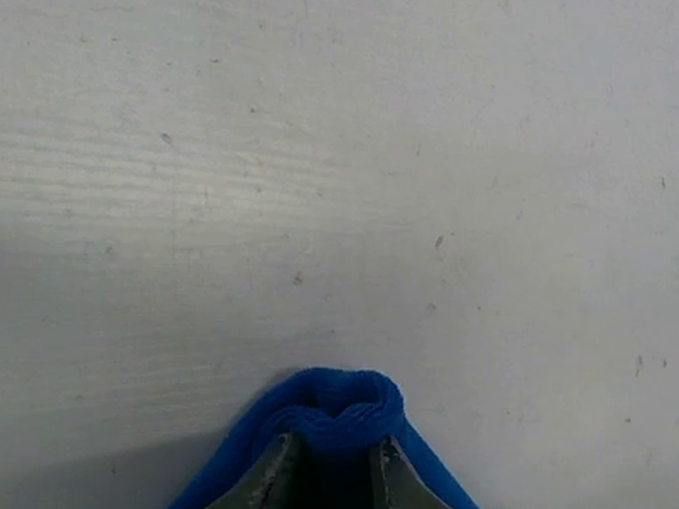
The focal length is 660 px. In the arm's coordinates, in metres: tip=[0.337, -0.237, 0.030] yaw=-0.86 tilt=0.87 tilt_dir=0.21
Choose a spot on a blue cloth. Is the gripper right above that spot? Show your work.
Blue cloth: at (342, 412)
Going straight down, the gripper lands at: (298, 422)
Gap right in the picture ≈ 0.002 m
Gap up in the picture ≈ 0.006 m
Picture right, in the arm's axes = (cos(yaw), sin(yaw)) = (cos(-0.86), sin(-0.86)) = (0.652, -0.758)
Picture up, in the arm's axes = (-sin(yaw), cos(yaw)) = (0.758, 0.652)
Move = gap right * picture right + gap up * picture up = 0.002 * (0.652, -0.758) + 0.006 * (0.758, 0.652) = (0.006, 0.002) m
Goal = tip + move = (0.337, -0.237) + (0.006, 0.002) = (0.343, -0.235) m
Length of the move = sqrt(0.006^2 + 0.002^2) = 0.006 m
Lined up (within 0.02 m)? 0.006 < 0.02, so yes
